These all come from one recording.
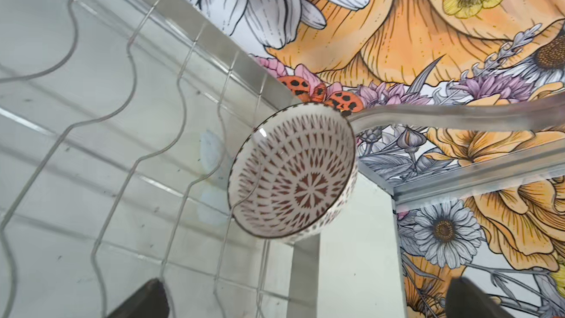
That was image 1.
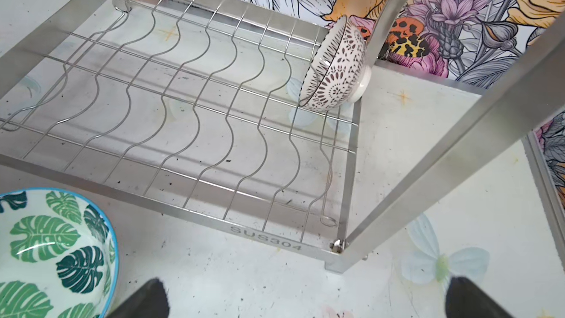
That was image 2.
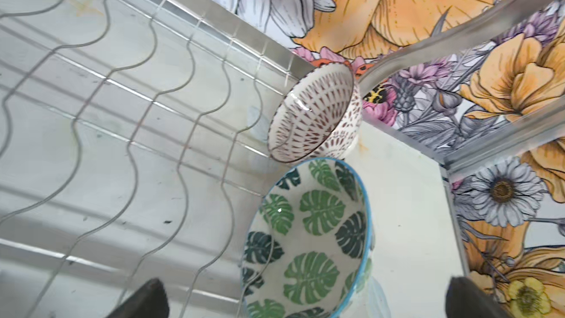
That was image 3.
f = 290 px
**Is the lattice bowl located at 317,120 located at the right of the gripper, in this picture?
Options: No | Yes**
Yes

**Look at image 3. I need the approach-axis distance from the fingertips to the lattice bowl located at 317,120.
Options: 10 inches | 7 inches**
10 inches

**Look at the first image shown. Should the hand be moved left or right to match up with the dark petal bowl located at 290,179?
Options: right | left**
left

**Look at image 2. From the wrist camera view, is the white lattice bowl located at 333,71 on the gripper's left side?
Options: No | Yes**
No

